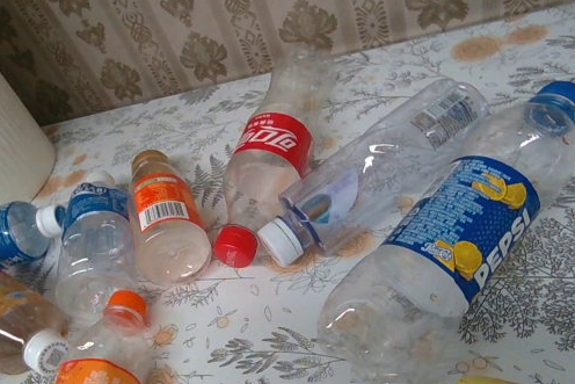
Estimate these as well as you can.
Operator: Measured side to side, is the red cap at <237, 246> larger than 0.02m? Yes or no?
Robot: Yes
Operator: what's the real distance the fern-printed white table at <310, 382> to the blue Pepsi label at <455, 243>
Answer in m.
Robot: 0.117m
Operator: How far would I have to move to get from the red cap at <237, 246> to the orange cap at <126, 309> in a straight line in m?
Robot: 0.098m
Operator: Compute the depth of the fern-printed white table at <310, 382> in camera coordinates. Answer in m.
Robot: 0.276m
